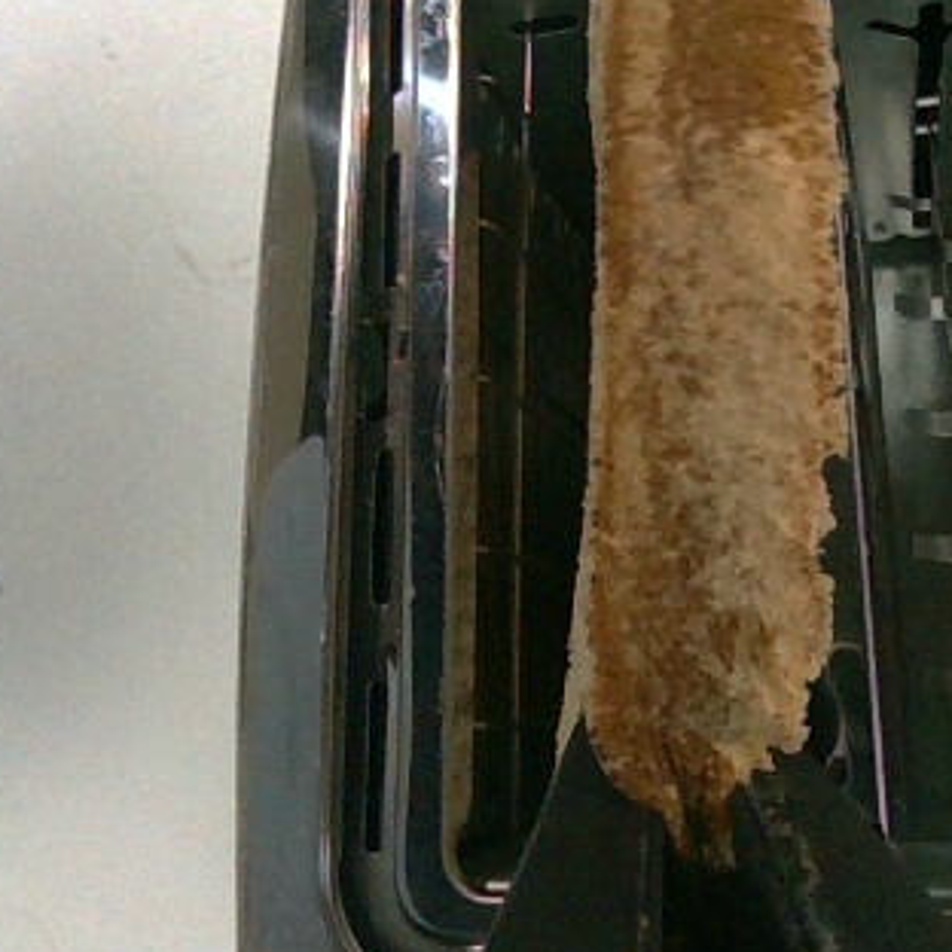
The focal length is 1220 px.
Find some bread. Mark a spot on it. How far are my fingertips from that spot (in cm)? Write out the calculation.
Where the fingertips would meet: pixel (614, 671), depth ≈ 10.0 cm
Bread: pixel (703, 630), depth ≈ 8.4 cm
Ahead = object depth − fingertip depth = 8.4 − 10.0 = -1.6 cm
Right of the fingertips ≈ 0.5 cm
Down from the fingertips ≈ -0.6 cm
Straight-line distance = √(ahead² + right² + down²) = √((-1.6)² + 0.5² + (-0.6)²) = 1.8 cm
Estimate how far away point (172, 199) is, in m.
0.419
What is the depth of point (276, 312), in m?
0.178
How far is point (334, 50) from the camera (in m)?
0.185
